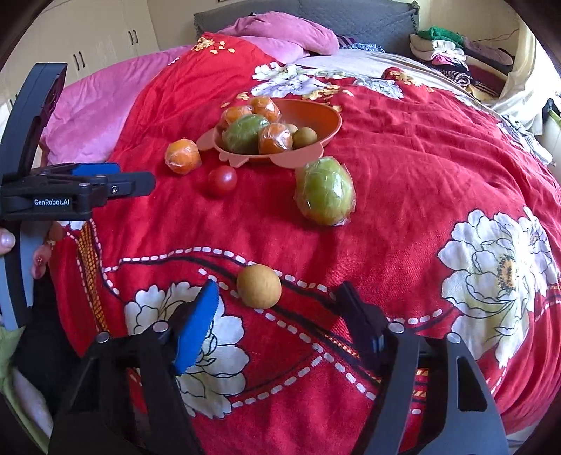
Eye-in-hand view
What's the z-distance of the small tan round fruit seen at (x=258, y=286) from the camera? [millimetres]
115 mm.
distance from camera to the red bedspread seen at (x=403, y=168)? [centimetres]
16.2 cm.
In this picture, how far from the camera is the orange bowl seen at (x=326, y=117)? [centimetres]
22.1 cm.
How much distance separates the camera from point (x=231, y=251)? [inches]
5.7 in.
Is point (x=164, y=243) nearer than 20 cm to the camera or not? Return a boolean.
True
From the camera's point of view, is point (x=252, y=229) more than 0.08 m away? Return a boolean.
True
